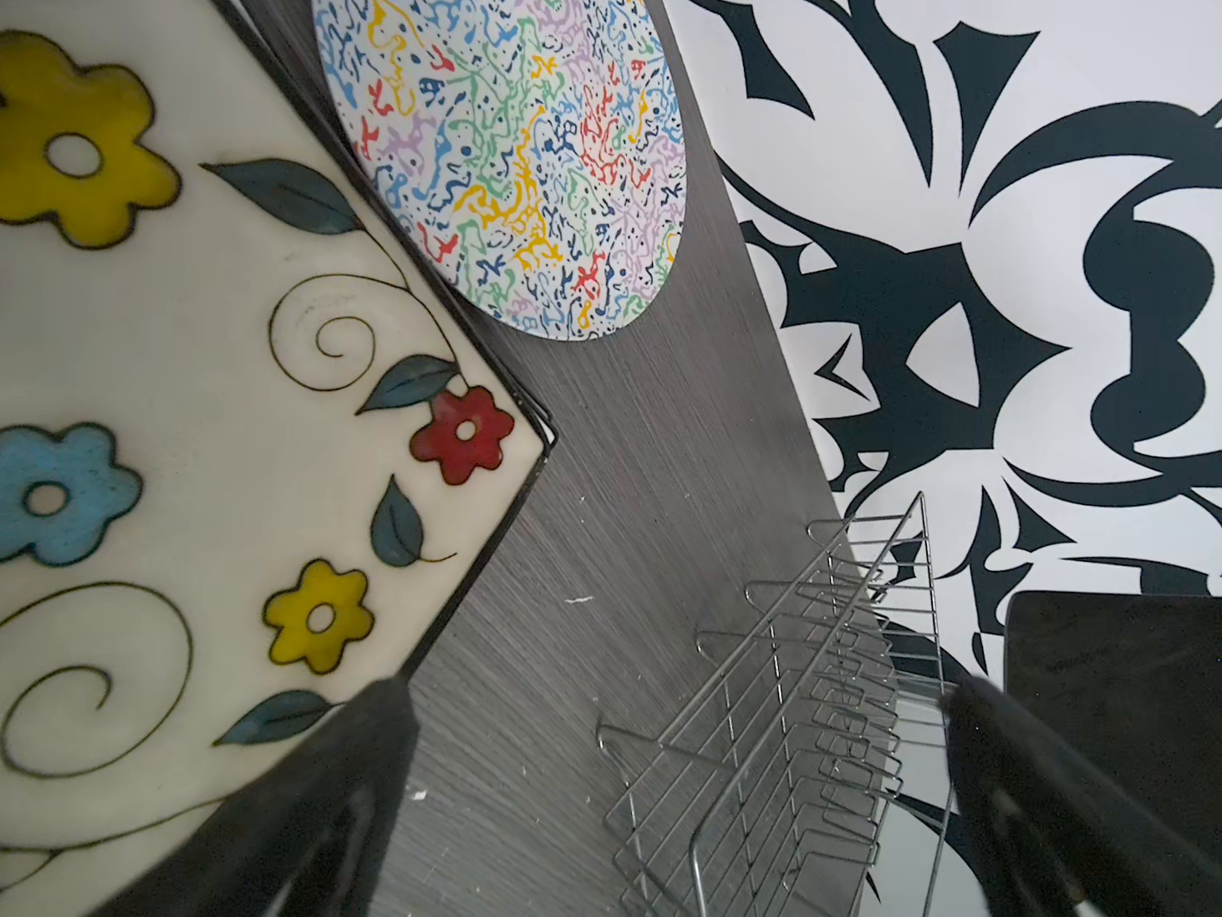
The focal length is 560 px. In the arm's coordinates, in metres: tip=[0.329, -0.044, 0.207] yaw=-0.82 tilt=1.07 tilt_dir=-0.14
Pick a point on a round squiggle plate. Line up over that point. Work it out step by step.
Round squiggle plate: pixel (487, 37)
Going straight down, the gripper lands at: (270, 598)
Error right in the image ~ 0.086 m
Error up in the image ~ 0.249 m
Image right, in the arm's axes = (cos(yaw), sin(yaw)) = (cos(-0.82), sin(-0.82)) = (0.682, -0.731)
Image up, in the arm's axes = (-sin(yaw), cos(yaw)) = (0.731, 0.682)
Move = error right * image right + error up * image up = 0.086 * (0.682, -0.731) + 0.249 * (0.731, 0.682) = (0.241, 0.107) m
Target = tip + move = (0.329, -0.044) + (0.241, 0.107) = (0.570, 0.063) m
Length of the move = sqrt(0.241**2 + 0.107**2) = 0.264 m
Lined up before moving (within 0.02 m)? 0.264 >= 0.02, so no
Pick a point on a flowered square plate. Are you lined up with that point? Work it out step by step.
Flowered square plate: pixel (203, 451)
Going straight down, the gripper lands at: (270, 598)
Error right in the image ~ -0.021 m
Error up in the image ~ 0.045 m
Image right, in the arm's axes = (cos(yaw), sin(yaw)) = (cos(-0.82), sin(-0.82)) = (0.682, -0.731)
Image up, in the arm's axes = (-sin(yaw), cos(yaw)) = (0.731, 0.682)
Move = error right * image right + error up * image up = -0.021 * (0.682, -0.731) + 0.045 * (0.731, 0.682) = (0.019, 0.046) m
Target = tip + move = (0.329, -0.044) + (0.019, 0.046) = (0.348, 0.002) m
Length of the move = sqrt(0.019**2 + 0.046**2) = 0.050 m
Lined up (within 0.02 m)? 0.050 >= 0.02, so no
